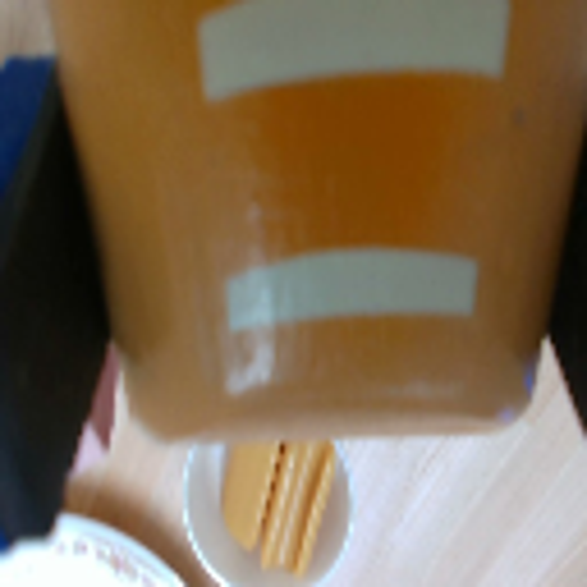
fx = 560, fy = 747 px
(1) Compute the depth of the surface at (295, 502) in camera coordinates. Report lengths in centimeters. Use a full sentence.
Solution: The camera is separated from the surface at (295, 502) by 36.1 centimetres.
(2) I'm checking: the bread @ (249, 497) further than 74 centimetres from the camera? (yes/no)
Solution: no
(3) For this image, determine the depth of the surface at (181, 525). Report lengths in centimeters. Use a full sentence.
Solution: The surface at (181, 525) lies at roughly 42.2 centimetres from the camera.
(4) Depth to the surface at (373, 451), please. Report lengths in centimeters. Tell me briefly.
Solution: The depth of the surface at (373, 451) is 38.8 centimetres.
